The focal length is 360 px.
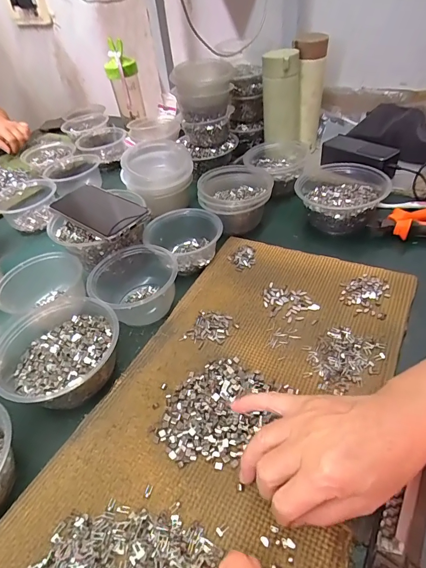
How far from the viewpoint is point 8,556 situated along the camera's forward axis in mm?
292

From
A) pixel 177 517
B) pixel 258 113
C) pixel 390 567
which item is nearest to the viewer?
pixel 390 567

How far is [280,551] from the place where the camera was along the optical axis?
0.267 metres

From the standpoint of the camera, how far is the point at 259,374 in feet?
1.252

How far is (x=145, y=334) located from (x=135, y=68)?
64.7cm

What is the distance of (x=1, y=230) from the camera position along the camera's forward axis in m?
0.664

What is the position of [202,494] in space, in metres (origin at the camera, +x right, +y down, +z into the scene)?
(-0.009, 0.179, 0.306)

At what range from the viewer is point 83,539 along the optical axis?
289 mm

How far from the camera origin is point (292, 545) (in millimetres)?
268

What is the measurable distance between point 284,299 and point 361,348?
0.109m

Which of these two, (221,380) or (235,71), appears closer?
(221,380)

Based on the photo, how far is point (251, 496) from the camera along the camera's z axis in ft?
0.977

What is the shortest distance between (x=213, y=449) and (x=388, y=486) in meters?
0.146

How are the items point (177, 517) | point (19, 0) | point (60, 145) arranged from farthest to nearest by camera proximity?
point (19, 0) → point (60, 145) → point (177, 517)

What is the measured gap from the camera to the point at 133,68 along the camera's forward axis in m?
0.799

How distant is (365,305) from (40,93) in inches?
53.42

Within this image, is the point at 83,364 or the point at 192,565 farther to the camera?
the point at 83,364

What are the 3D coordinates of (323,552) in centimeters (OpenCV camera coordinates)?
(8.2, 19.8, 26.4)

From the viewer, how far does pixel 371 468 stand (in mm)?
237

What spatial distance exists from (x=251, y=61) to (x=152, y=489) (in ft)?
2.430

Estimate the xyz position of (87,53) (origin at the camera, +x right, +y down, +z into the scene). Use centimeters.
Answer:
(-37.9, -69.3, 107.7)

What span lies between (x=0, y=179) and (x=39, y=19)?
635 millimetres

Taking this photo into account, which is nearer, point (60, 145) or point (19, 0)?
point (60, 145)
